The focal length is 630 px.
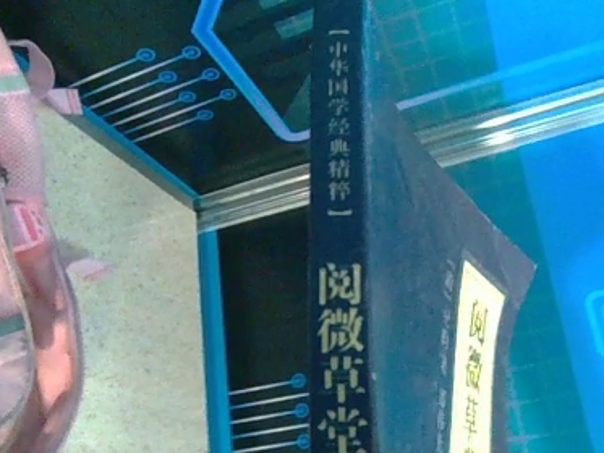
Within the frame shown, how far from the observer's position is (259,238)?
34.05 inches

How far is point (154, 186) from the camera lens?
750 mm

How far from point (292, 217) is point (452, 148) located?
22.9 centimetres

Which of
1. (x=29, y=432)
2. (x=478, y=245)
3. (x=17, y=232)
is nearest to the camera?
(x=478, y=245)

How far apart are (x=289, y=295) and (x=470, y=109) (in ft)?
1.05

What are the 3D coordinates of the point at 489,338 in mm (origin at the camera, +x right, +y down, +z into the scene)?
(53, 31, 172)

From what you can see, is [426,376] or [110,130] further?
[110,130]

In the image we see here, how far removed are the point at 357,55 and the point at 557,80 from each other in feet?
2.34

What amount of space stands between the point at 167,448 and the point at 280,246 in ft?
1.03

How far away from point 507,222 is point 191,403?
42.0 cm

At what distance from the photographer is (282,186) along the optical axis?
845 millimetres

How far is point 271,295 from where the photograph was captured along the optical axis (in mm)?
825

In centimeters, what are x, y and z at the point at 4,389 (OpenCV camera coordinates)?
(-17.1, 9.4, 36.3)

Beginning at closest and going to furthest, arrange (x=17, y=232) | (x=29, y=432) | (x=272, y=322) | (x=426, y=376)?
(x=426, y=376)
(x=29, y=432)
(x=17, y=232)
(x=272, y=322)

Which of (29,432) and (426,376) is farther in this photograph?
(29,432)

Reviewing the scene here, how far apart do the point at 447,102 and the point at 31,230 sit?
1.591 ft

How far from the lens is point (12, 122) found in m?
0.47

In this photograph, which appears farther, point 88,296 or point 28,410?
point 88,296

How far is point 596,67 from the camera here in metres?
0.71

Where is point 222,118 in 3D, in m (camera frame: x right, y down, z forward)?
(-0.088, -0.120, 0.731)

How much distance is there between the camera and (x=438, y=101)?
742 millimetres

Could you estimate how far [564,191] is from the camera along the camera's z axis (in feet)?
2.37

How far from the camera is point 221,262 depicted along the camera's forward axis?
34.37 inches
